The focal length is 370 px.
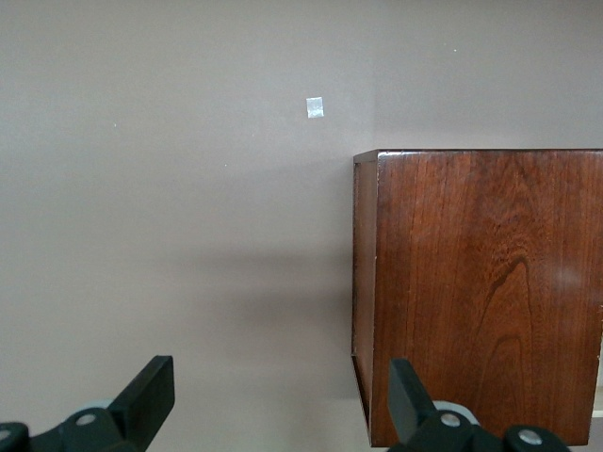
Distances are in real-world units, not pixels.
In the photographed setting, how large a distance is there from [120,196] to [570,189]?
0.61m

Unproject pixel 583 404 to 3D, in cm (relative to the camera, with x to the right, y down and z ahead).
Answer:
(31.9, 19.9, 41.4)

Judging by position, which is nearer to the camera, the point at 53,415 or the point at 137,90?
the point at 137,90

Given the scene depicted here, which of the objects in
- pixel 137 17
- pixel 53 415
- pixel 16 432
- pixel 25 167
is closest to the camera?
pixel 16 432

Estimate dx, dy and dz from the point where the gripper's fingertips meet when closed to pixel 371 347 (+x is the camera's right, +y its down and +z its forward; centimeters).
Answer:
(8.6, 7.1, 24.7)

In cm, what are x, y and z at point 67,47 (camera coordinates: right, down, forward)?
(-36.1, -27.8, 55.1)

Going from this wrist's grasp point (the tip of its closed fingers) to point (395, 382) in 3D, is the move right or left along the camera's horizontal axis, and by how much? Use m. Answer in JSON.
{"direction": "right", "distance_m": 0.045}

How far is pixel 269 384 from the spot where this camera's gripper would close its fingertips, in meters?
0.52

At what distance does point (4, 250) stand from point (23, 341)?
161 millimetres

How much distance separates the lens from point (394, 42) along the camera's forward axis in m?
0.55

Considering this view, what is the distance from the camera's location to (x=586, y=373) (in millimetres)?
408

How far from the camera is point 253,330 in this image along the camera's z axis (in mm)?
620

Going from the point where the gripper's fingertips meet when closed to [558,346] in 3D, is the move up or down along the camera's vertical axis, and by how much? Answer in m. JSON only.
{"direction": "down", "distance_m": 0.067}

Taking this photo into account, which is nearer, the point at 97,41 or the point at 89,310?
the point at 97,41

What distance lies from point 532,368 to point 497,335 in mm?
59

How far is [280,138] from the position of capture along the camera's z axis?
57.2cm

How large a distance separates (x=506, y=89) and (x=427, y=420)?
597 mm

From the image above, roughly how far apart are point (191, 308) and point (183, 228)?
0.14 metres

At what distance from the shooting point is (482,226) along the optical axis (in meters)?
0.38

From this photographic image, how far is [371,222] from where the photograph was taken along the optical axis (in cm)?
40.5

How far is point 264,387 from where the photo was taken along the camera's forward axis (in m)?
0.64

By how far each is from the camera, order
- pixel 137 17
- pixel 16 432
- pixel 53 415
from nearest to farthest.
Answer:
pixel 16 432 → pixel 137 17 → pixel 53 415

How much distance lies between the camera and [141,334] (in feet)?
2.04

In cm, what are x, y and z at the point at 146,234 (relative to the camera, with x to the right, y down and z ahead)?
(-25.8, 0.6, 59.5)

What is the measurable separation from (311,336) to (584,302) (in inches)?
15.16

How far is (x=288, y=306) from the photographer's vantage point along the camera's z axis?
0.61 meters
